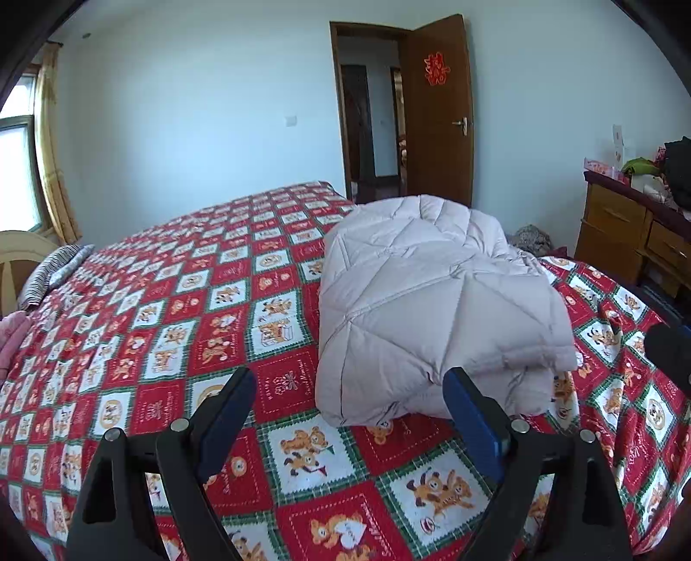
1. Checking: how far is the surface at x=521, y=206 from my camera right now?
A) 490 mm B) 881 mm C) 1585 mm
C) 1585 mm
2. Checking: how far is the brown door at pixel x=439, y=116 from my camera right now?
A) 7576 mm B) 3750 mm C) 1856 mm
C) 1856 mm
3. Checking: how far is the red cartoon-print bedspread at pixel x=173, y=329 from my camera right now?
A) 378 mm B) 1066 mm C) 534 mm D) 755 mm
A) 378 mm
4. Checking: how far is the surface at x=505, y=273 from my camera right now?
A) 215 mm B) 987 mm C) 461 mm D) 2111 mm
A) 215 mm
5. Checking: how far is the surface at x=271, y=194 from my camera right now?
A) 1124 mm B) 1760 mm
A) 1124 mm
